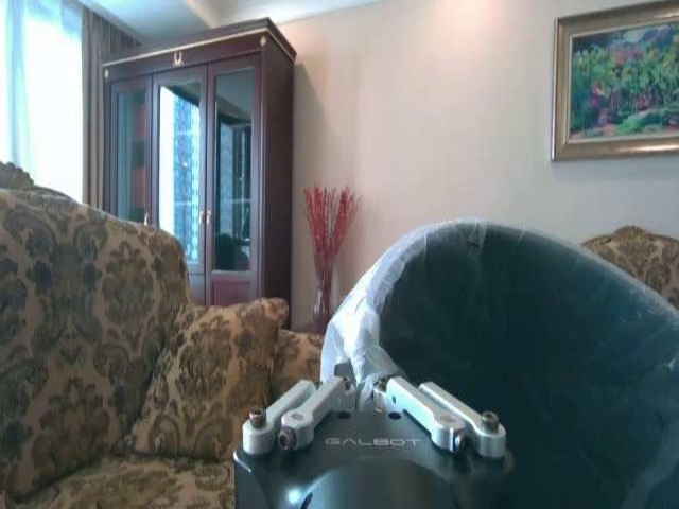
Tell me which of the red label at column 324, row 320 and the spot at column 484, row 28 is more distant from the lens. I can't see the red label here.
